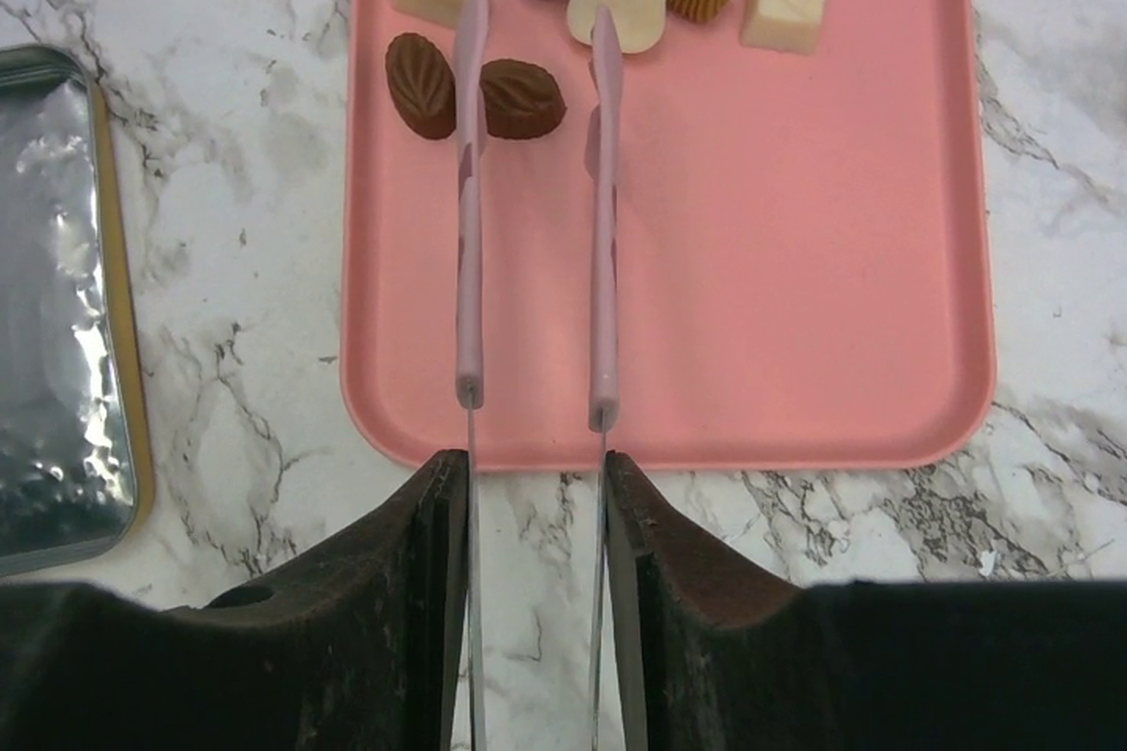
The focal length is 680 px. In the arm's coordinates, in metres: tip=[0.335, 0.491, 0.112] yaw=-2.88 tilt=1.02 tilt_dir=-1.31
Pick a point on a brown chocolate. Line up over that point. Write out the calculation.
Brown chocolate: at (522, 94)
Going straight down, the gripper lands at: (546, 471)
Offset right in the picture ≈ -0.007 m
Offset up in the picture ≈ 0.128 m
Picture right, in the arm's axes = (cos(yaw), sin(yaw)) = (cos(-2.88), sin(-2.88)) = (-0.966, -0.259)
Picture up, in the arm's axes = (-sin(yaw), cos(yaw)) = (0.259, -0.966)
Move = offset right · picture right + offset up · picture up = -0.007 · (-0.966, -0.259) + 0.128 · (0.259, -0.966) = (0.040, -0.122) m
New position = tip + move = (0.335, 0.491) + (0.040, -0.122) = (0.375, 0.369) m
Distance to move = √(0.040² + (-0.122)²) = 0.128 m
Already lined up (within 0.02 m)? 0.128 ≥ 0.02, so no
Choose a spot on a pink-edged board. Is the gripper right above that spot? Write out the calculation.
Pink-edged board: at (808, 340)
Going straight down, the gripper lands at: (546, 471)
Offset right in the picture ≈ 0.093 m
Offset up in the picture ≈ 0.045 m
Picture right, in the arm's axes = (cos(yaw), sin(yaw)) = (cos(-2.88), sin(-2.88)) = (-0.966, -0.259)
Picture up, in the arm's axes = (-sin(yaw), cos(yaw)) = (0.259, -0.966)
Move = offset right · picture right + offset up · picture up = 0.093 · (-0.966, -0.259) + 0.045 · (0.259, -0.966) = (-0.078, -0.068) m
New position = tip + move = (0.335, 0.491) + (-0.078, -0.068) = (0.257, 0.423) m
Distance to move = √((-0.078)² + (-0.068)²) = 0.103 m
Lined up (within 0.02 m)? 0.103 ≥ 0.02, so no
